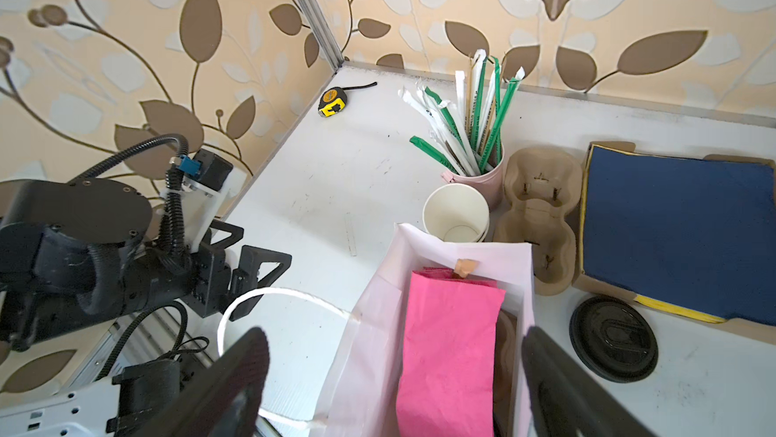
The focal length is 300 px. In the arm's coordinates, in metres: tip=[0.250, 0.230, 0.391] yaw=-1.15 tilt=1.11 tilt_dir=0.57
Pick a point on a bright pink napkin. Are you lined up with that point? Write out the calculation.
Bright pink napkin: pixel (444, 398)
Where the gripper would land, going straight down: (462, 387)
Gap right in the picture ≈ -0.018 m
Gap up in the picture ≈ -0.007 m
Picture right, in the arm's axes = (cos(yaw), sin(yaw)) = (cos(-1.15), sin(-1.15)) = (0.408, -0.913)
Picture up, in the arm's axes = (-sin(yaw), cos(yaw)) = (0.913, 0.408)
Move = gap right · picture right + gap up · picture up = -0.018 · (0.408, -0.913) + (-0.007) · (0.913, 0.408) = (-0.014, 0.014) m
New position = tip + move = (0.250, 0.230) + (-0.014, 0.014) = (0.236, 0.244) m
Distance to move = √((-0.014)² + 0.014²) = 0.01980 m
Lined up (within 0.02 m)? 0.01980 < 0.02, so yes
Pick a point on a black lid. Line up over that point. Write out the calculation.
Black lid: pixel (612, 335)
Where the gripper would land, going straight down: (462, 387)
Gap right in the picture ≈ 0.170 m
Gap up in the picture ≈ 0.054 m
Picture right, in the arm's axes = (cos(yaw), sin(yaw)) = (cos(-1.15), sin(-1.15)) = (0.408, -0.913)
Picture up, in the arm's axes = (-sin(yaw), cos(yaw)) = (0.913, 0.408)
Move = gap right · picture right + gap up · picture up = 0.170 · (0.408, -0.913) + 0.054 · (0.913, 0.408) = (0.119, -0.133) m
New position = tip + move = (0.250, 0.230) + (0.119, -0.133) = (0.369, 0.097) m
Distance to move = √(0.119² + (-0.133)²) = 0.178 m
Lined up before moving (within 0.02 m)? 0.178 ≥ 0.02, so no
